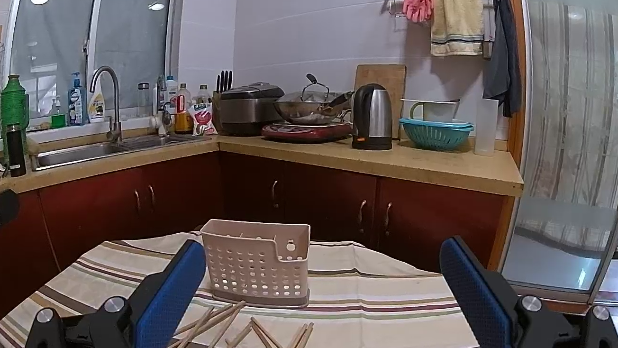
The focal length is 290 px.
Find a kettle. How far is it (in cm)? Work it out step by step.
Pixel: (372, 107)
Opposite edges: (352, 116), (391, 116)
Span in the image = 391 − 352 = 39 px
True span ≈ 13.9 cm
Depth = focal length × true span / span in the image = 290 × 13.9 / 39 = 103.4 cm
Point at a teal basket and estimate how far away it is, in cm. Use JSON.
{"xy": [430, 135], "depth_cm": 100.7}
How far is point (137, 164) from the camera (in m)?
0.86
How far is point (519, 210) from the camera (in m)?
1.30
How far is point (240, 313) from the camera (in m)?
0.45
